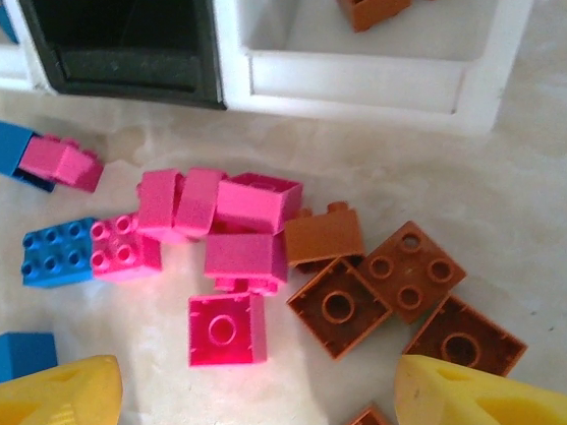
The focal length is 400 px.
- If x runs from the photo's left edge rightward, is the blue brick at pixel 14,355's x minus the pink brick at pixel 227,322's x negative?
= yes
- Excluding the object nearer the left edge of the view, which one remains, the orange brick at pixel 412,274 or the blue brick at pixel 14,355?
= the orange brick
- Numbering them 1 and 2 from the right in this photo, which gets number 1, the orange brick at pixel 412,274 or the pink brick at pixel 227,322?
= the orange brick
